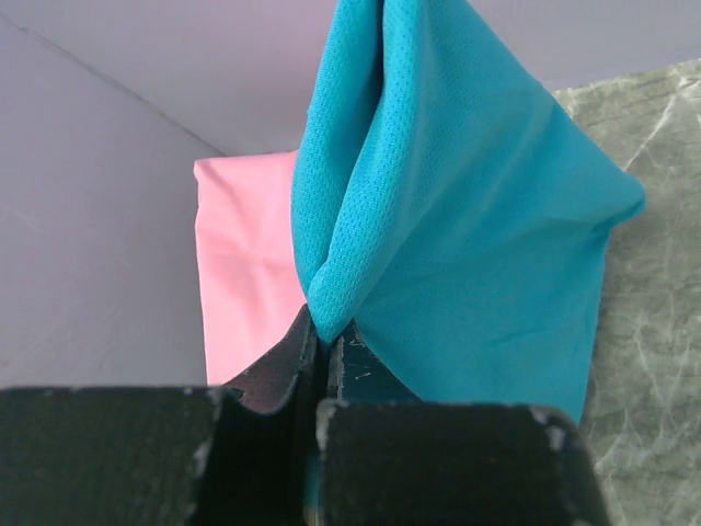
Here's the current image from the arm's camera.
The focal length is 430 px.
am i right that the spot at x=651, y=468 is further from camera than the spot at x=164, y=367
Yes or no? No.
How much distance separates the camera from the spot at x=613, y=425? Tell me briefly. The depth is 29.3 cm.
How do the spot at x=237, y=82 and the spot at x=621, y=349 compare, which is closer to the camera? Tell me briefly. The spot at x=621, y=349 is closer.
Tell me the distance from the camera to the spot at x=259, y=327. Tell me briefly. Estimated at 32.6 cm.
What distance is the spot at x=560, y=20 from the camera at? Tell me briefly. Maybe 29.9 cm.
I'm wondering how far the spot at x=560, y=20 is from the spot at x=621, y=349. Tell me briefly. That's roughly 23.6 cm.
